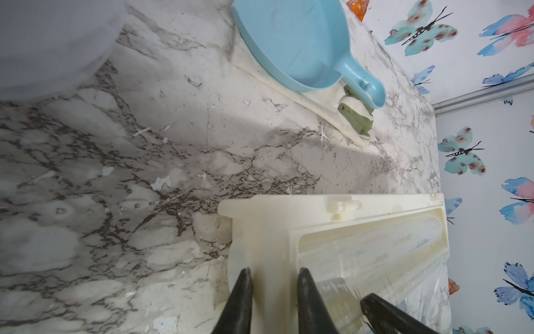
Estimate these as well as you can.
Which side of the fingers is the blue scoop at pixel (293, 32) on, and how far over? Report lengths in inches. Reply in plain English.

1.1 inches right, approximately.

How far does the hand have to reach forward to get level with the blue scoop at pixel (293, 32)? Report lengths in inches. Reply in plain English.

The blue scoop at pixel (293, 32) is 7.3 inches ahead.

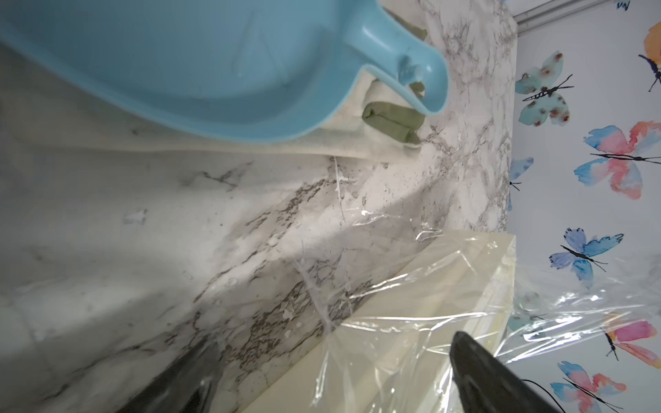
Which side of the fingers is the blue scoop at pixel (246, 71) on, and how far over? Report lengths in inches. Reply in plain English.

1.6 inches left, approximately.

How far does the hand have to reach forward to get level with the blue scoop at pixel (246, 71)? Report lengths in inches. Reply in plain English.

The blue scoop at pixel (246, 71) is 2.3 inches ahead.

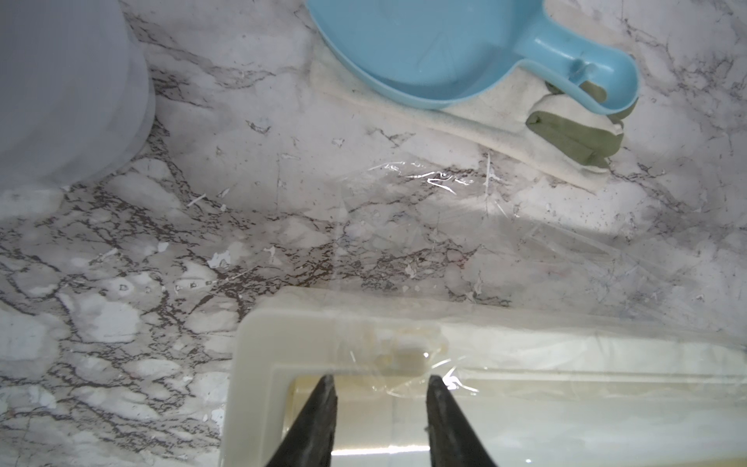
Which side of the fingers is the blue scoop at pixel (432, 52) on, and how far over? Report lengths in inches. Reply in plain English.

1.5 inches right, approximately.

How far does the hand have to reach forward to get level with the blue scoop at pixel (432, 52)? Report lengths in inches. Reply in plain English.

The blue scoop at pixel (432, 52) is 5.8 inches ahead.

